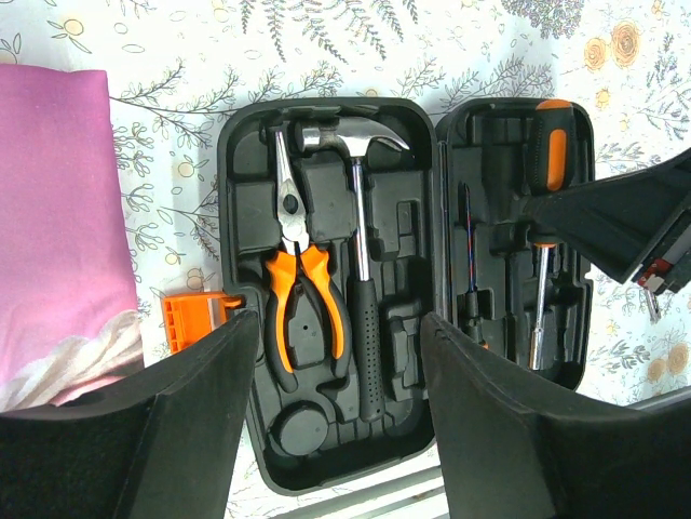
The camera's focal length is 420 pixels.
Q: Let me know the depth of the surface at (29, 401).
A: 207 mm
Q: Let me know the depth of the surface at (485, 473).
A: 84 mm
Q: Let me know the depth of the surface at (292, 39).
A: 265 mm
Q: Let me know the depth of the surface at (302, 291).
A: 271 mm
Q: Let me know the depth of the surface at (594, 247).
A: 262 mm
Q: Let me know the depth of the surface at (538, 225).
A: 329 mm
